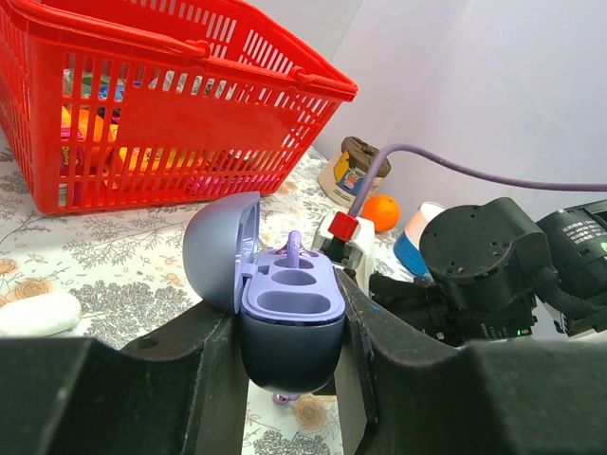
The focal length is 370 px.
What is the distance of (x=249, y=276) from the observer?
0.11 metres

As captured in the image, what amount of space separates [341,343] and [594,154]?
741 mm

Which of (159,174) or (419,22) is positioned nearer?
(159,174)

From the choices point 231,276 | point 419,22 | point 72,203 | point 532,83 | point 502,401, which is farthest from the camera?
point 419,22

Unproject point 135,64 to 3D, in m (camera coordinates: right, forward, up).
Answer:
(-0.149, 0.342, 0.154)

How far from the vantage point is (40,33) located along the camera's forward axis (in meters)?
0.28

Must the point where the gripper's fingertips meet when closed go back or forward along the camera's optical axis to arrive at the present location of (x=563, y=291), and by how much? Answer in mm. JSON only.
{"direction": "forward", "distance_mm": 109}

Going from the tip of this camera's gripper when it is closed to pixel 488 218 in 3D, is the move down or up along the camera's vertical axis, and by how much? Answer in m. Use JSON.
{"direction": "up", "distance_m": 0.026}

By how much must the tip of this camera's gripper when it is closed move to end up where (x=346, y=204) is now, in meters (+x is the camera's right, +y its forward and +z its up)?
(0.109, 0.644, 0.075)

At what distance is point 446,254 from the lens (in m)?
0.23

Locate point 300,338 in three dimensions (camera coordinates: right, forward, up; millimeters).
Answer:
(1, 88, -26)

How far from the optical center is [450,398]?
0.04 metres

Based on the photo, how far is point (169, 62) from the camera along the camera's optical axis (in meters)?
0.36

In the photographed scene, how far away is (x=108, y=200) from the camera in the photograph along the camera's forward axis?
0.46 m

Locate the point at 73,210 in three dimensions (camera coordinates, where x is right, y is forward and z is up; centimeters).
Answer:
(-26.6, 44.1, 2.4)

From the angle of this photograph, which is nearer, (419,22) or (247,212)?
(247,212)

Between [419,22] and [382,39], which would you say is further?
[382,39]

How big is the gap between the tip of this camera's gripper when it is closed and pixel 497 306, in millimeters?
169

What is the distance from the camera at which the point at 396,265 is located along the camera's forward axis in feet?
2.35

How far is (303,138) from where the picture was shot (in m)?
0.60

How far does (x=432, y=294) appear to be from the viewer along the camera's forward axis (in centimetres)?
29.9

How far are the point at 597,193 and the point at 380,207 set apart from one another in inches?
14.38

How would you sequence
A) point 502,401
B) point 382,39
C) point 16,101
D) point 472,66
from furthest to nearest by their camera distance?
point 382,39 > point 472,66 > point 16,101 > point 502,401

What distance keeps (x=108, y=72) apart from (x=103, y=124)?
5.5 cm

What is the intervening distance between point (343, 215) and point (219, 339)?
20.9 centimetres

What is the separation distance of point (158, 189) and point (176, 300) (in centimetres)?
16.3

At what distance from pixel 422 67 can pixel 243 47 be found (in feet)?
1.26
